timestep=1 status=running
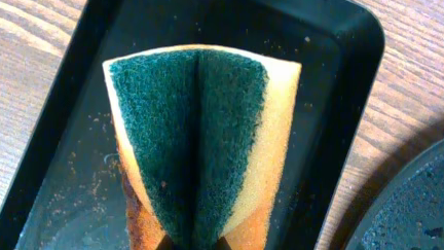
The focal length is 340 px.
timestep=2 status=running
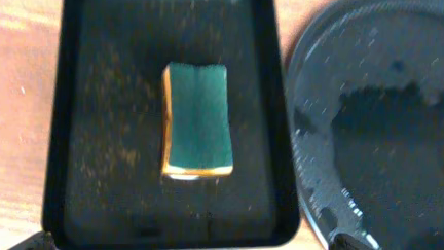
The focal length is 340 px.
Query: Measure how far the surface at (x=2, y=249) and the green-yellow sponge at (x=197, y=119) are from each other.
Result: 0.180 meters
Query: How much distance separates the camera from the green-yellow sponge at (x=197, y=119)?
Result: 0.270 meters
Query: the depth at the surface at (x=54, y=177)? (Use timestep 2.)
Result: 0.236 meters
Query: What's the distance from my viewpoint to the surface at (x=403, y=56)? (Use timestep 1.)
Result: 0.276 meters
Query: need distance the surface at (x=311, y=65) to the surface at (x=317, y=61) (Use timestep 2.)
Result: 0.009 meters
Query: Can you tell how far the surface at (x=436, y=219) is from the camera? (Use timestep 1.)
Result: 0.267 meters
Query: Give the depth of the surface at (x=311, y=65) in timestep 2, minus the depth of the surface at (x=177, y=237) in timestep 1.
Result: 0.265 meters
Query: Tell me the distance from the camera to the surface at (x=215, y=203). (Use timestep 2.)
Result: 0.281 meters
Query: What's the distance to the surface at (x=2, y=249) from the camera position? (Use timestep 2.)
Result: 0.235 meters
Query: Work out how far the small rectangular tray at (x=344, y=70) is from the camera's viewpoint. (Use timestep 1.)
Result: 0.260 meters
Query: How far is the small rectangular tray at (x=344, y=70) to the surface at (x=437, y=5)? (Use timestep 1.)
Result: 0.100 meters
